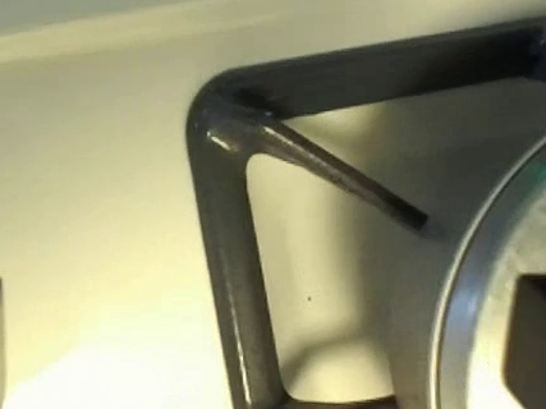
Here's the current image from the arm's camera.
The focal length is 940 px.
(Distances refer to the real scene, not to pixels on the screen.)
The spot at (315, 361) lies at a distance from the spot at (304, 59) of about 109 mm.
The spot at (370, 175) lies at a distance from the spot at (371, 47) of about 46 mm.
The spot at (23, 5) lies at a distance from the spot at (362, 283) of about 156 mm.
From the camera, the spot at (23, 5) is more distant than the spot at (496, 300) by 47 mm.
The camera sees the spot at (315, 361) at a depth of 350 mm.
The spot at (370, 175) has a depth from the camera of 352 mm.
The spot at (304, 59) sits 334 mm from the camera.
